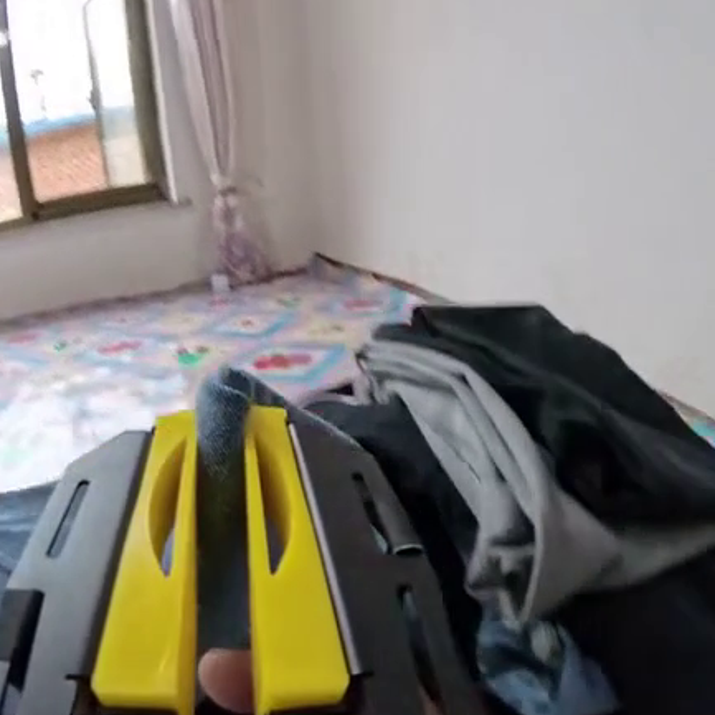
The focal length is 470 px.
Q: Find the distance between point x=66, y=268 and the camera.
A. 3.27 metres
B. 1.68 metres
C. 0.86 metres
A: B
Q: Give me the range from the camera to point x=73, y=250.
A. 1.68 metres
B. 2.49 metres
C. 1.13 metres
A: A
Q: Depth of point x=7, y=121 from the viewer?
A. 1.57 metres
B. 0.76 metres
A: A
Q: quick q: point x=116, y=281 under 4 metres from the cam?
A. No
B. Yes
A: B
Q: Compute the depth of point x=2, y=175 in camera coordinates.
A. 0.87 metres
B. 1.63 metres
A: B
